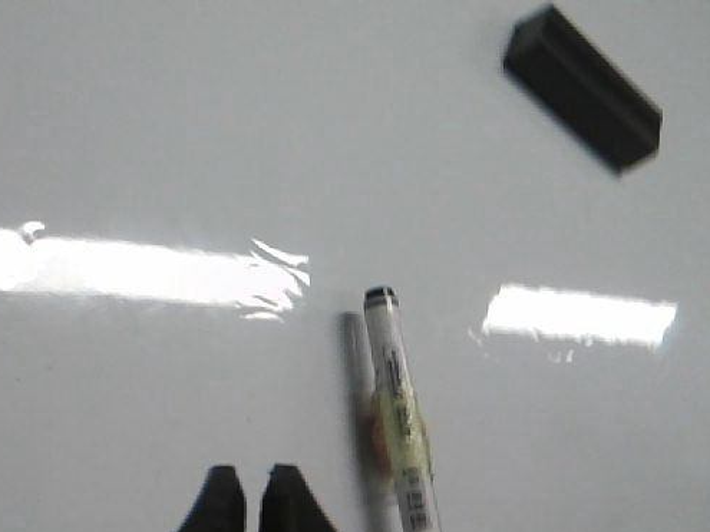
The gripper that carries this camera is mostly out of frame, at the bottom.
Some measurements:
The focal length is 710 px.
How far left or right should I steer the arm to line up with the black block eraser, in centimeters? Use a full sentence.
The side-to-side move that centers the gripper on the black block eraser is 21.2 cm to the right.
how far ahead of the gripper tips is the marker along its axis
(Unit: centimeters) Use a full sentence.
In the gripper's forward direction, the gap from the tips to the marker measures 16.2 cm.
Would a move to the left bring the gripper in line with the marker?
no
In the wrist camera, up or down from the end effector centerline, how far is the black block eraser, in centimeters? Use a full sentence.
According to the wrist camera, the black block eraser sits relative to the claw's center line at 4.9 cm up.
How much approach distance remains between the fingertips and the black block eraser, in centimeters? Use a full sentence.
The black block eraser lies ahead of the gripper tips, along the gripper axis, by 37.5 cm.
